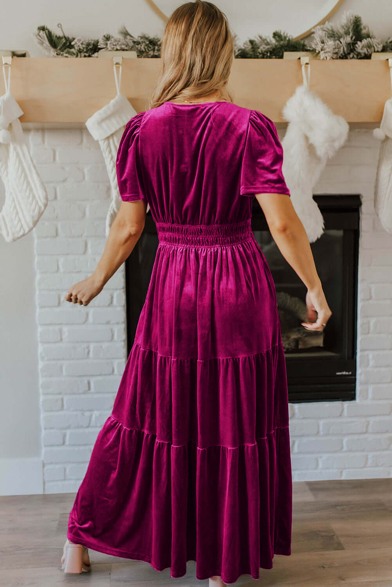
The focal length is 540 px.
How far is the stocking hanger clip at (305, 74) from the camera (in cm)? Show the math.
Edges: (304, 56), (307, 88)
Physical size ≈ 10.3 cm
Size in the image = sqrt((307 - 304)^2 + (88 - 56)^2) = 32 px
Distance = focal length * physical size / size in the image = 540 * 10.3 / 32 = 173.8 cm
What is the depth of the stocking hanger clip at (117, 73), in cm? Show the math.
Edges: (119, 56), (117, 94)
Physical size ≈ 11.9 cm
Size in the image = sqrt((119 - 117)^2 + (94 - 56)^2) = 38 px
Distance = focal length * physical size / size in the image = 540 * 11.9 / 38 = 169.1 cm
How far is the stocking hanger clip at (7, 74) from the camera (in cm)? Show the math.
Edges: (6, 56), (6, 92)
Physical size ≈ 11.2 cm
Size in the image = 92 - 56 = 36 px
Distance = focal length * physical size / size in the image = 540 * 11.2 / 36 = 168.0 cm
